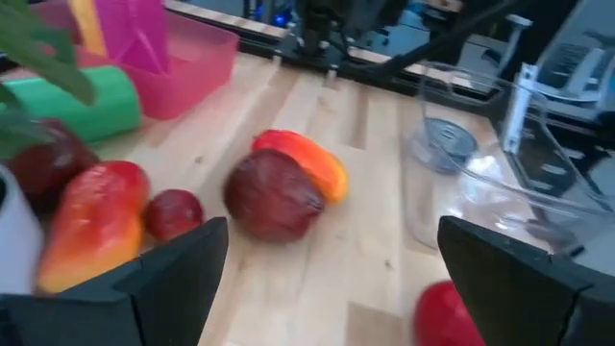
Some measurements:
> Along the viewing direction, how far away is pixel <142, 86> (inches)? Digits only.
14.4
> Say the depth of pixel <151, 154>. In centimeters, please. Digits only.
35.1
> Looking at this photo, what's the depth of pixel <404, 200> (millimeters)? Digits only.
373
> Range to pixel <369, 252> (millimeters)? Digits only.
307
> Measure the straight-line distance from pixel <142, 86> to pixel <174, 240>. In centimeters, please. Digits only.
34.8
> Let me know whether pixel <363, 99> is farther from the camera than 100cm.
No.
